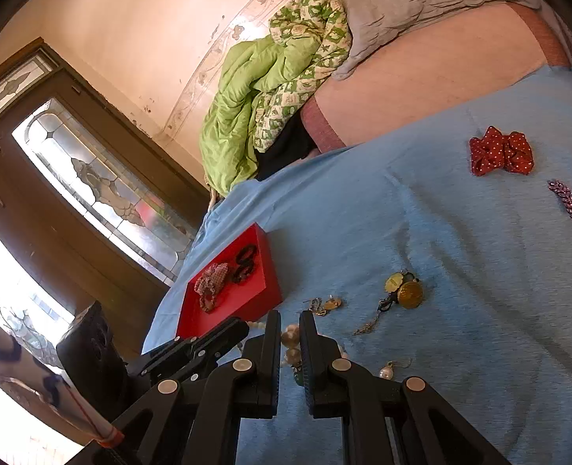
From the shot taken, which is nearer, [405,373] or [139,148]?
[405,373]

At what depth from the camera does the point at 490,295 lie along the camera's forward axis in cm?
13.9

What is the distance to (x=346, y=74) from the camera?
0.492 meters

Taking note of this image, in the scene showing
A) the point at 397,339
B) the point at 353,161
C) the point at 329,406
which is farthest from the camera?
the point at 353,161

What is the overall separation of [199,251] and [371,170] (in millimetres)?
610

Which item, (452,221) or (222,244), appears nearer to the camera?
(452,221)

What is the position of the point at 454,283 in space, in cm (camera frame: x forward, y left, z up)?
(17.4, -15.1, -4.2)

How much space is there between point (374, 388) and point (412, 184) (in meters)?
0.320

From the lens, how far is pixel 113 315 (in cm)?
88.7

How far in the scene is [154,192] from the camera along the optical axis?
1.186 metres

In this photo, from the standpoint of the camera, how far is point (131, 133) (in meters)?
1.122

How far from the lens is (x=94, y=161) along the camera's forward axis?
0.963 meters

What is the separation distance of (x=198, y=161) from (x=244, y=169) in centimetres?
70.2

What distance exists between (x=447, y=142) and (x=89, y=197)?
1409 mm

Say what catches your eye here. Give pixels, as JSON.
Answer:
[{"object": "pearl earring", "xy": [387, 373]}]

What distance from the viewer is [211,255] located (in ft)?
2.105

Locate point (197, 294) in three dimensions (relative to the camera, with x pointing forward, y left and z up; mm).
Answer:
(557, 220, -150)

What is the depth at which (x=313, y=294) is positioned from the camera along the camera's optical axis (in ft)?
0.999
